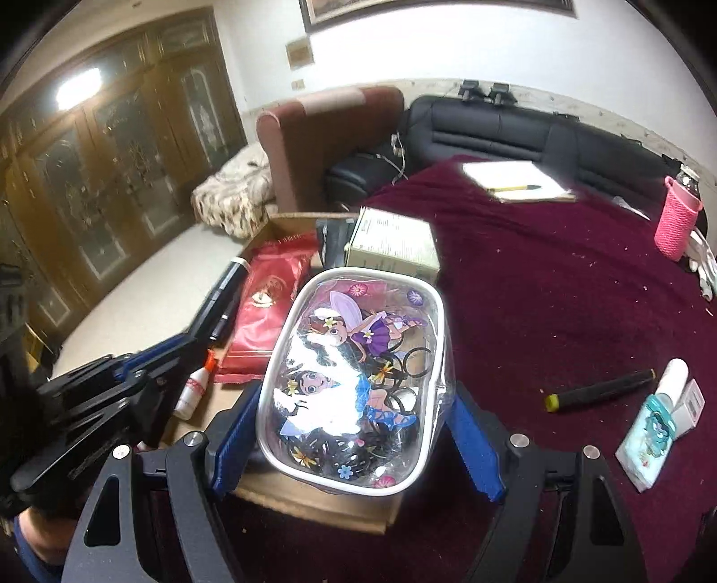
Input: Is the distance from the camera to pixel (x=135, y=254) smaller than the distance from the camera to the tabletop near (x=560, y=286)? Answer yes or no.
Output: no
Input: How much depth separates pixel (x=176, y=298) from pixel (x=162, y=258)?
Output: 1.6 ft
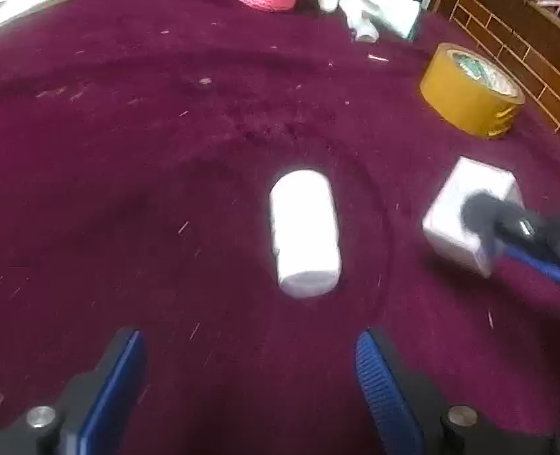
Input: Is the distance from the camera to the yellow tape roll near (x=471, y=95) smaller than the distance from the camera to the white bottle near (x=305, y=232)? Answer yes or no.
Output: no
